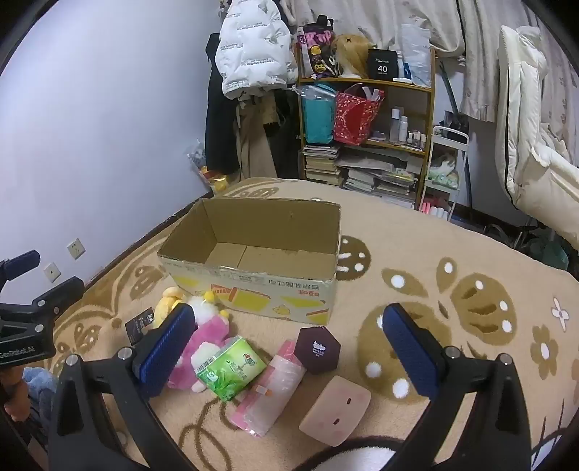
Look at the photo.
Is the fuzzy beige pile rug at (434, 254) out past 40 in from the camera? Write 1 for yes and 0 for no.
0
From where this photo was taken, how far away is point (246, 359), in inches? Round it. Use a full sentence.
Relative to the camera, point (246, 359) sits at a depth of 9 in.
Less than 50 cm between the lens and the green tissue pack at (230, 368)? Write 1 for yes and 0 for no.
1
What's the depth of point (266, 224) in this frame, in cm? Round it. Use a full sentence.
Point (266, 224) sits 38 cm from the camera.
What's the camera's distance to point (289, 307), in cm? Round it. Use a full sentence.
The range from the camera to point (289, 307) is 28 cm.
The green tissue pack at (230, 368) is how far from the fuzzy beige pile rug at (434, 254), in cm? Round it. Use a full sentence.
The fuzzy beige pile rug at (434, 254) and the green tissue pack at (230, 368) are 41 cm apart.
